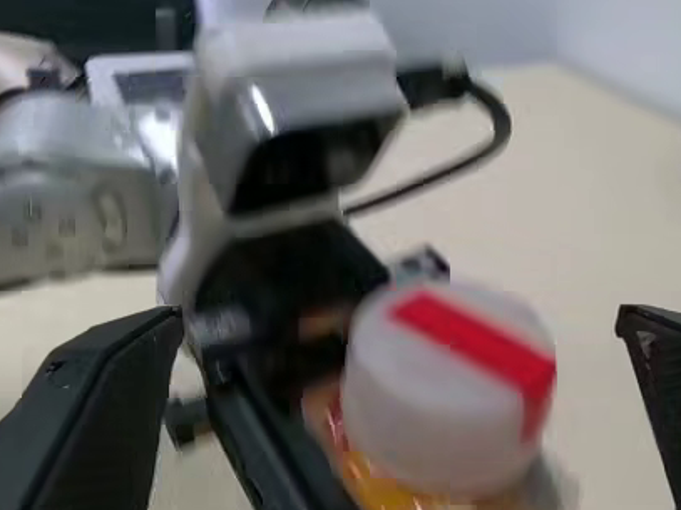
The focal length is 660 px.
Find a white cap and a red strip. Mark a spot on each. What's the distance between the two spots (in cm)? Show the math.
White cap: at (449, 373), depth ≈ 13.0 cm
Red strip: at (437, 326), depth ≈ 13.9 cm
Offset in the image plane ≈ 0.8 cm
Depth offset = 13.9 - 13.0 = 0.9 cm
Straight-line distance = sqrt(offset in the image plane^2 + depth offset^2) = sqrt(0.8^2 + 0.9^2) = 1.2 cm
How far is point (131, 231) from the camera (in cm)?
25.3
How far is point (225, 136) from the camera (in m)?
0.151
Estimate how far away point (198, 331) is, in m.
0.185
